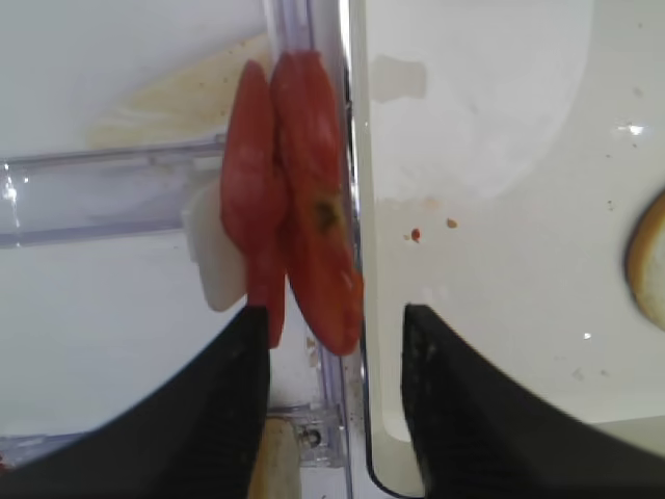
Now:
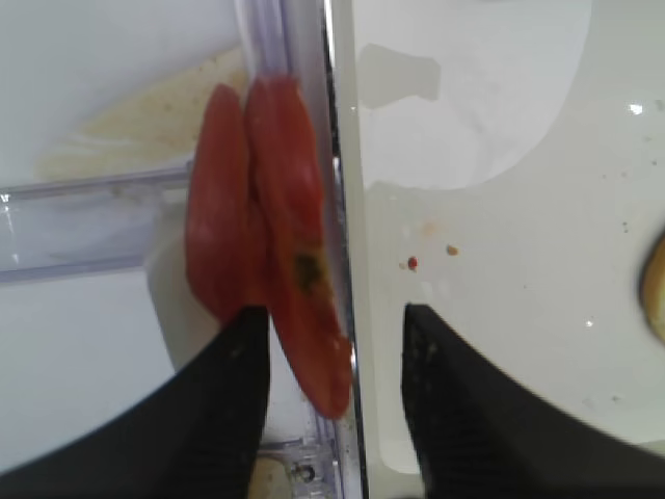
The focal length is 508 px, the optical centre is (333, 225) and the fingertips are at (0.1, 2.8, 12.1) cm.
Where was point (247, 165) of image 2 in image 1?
[273, 129]
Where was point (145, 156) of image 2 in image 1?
[179, 129]
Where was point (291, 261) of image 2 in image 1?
[310, 209]
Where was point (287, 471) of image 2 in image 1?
[295, 434]
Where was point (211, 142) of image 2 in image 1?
[244, 106]
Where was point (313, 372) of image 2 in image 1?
[327, 312]
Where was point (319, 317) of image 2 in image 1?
[335, 257]
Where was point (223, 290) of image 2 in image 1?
[252, 232]
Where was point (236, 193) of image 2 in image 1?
[264, 148]
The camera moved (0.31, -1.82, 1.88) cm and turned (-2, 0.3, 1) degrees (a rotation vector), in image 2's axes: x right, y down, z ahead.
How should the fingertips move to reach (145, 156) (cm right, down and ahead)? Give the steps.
Same point in image 1: (179, 129)
Lens distortion: small
Corrected for the turn = (179, 129) rotated by (2, -0.3, -1) degrees = (173, 113)
Parallax in y = 113 - 156 = -43 px
Pixels from centre = 113 - 225 = -112 px
Depth = (focal length × move down - pixels from centre × move ahead) / parallax = (508 × (-1.82) - (-112) × 1.88) / (-43) = (-924.56 - (-210.56)) / (-43) = -714 / (-43) = 16.6 cm
Right of the camera = (x - centre x) × depth / focal length = (145 - 333) × 16.6 / 508 = -6.1 cm
Down from the camera = (y - centre y) × depth / focal length = (156 - 225) × 16.6 / 508 = -2.3 cm
From the fingertips = (right, down, depth) - fingertips = (-6.1, -2.3, 16.6) - (0.1, 2.8, 12.1) = (-6.2, -5.1, 4.5) cm
Would closing now pinch that exact spot? no
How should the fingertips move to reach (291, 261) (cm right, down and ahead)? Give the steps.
Same point in image 1: (310, 209)
Lens distortion: small
Corrected for the turn = (310, 209) rotated by (2, -0.3, -1) degrees = (307, 192)
Parallax in y = 192 - 261 = -69 px
Pixels from centre = 192 - 225 = -33 px
Depth = (focal length × move down - pixels from centre × move ahead) / parallax = (508 × (-1.82) - (-33) × 1.88) / (-69) = (-924.56 - (-62.04)) / (-69) = -862.52 / (-69) = 12.5 cm
Right of the camera = (x - centre x) × depth / focal length = (291 - 333) × 12.5 / 508 = -1.0 cm
Down from the camera = (y - centre y) × depth / focal length = (261 - 225) × 12.5 / 508 = 0.9 cm
From the fingertips = (right, down, depth) - fingertips = (-1.0, 0.9, 12.5) - (0.1, 2.8, 12.1) = (-1.1, -1.9, 0.4) cm
Would closing now pinch that exact spot? maybe
